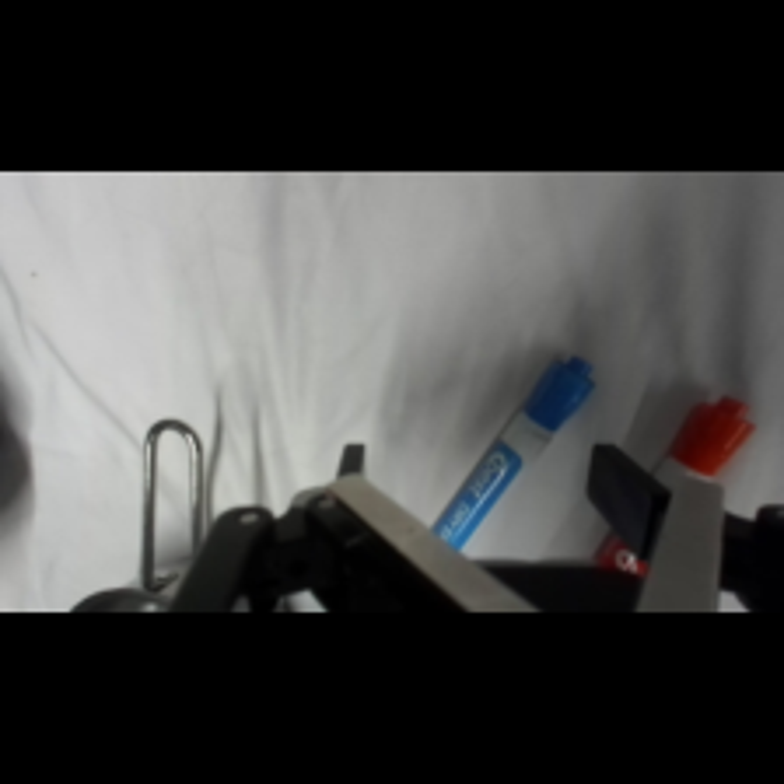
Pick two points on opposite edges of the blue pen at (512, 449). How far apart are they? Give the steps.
Actual span ~ 1.5 cm
Endpoints: (499, 439), (529, 463)
Span in the image = sqrt((529 - 499)**2 + (463 - 439)**2) = 38 px
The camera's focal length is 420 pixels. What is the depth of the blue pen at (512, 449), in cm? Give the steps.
Depth = focal length * actual span / span in the image = 420 * 1.5 / 38 = 16.6 cm
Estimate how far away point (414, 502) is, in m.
0.193
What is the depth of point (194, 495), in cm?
22.3
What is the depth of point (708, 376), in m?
0.155
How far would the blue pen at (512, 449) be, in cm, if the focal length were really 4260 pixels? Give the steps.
Depth = focal length * actual span / span in the image = 4260 * 1.5 / 38 = 168.2 cm
